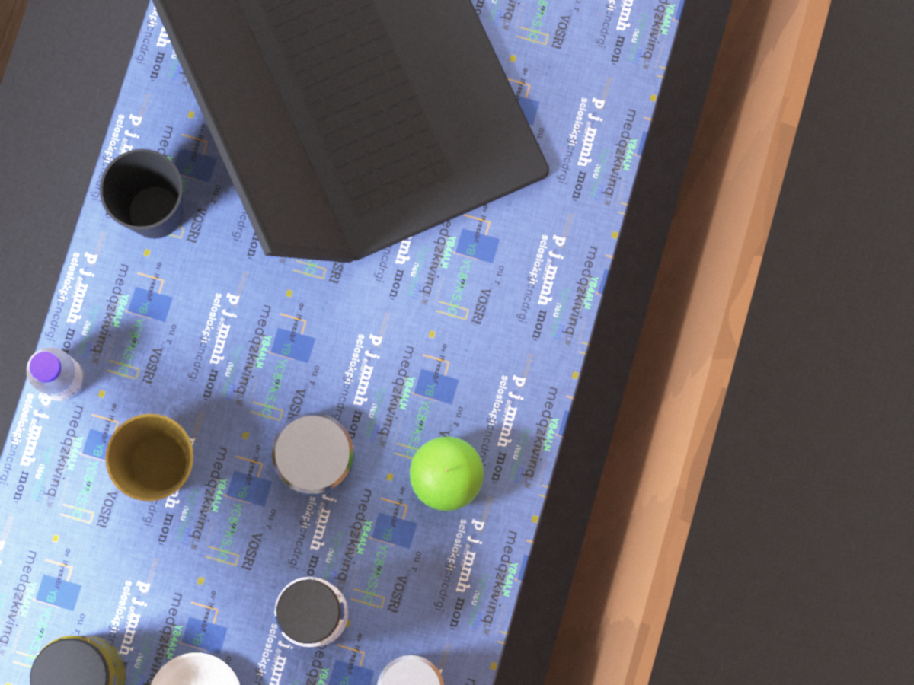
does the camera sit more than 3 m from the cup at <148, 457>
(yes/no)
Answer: no
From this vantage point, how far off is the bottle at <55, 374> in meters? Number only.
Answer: 1.94
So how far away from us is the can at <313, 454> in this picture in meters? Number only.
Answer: 2.00
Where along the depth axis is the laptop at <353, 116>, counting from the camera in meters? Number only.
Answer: 2.08
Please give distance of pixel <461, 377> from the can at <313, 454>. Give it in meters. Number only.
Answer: 0.18
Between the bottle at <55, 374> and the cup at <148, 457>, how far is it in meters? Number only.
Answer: 0.15
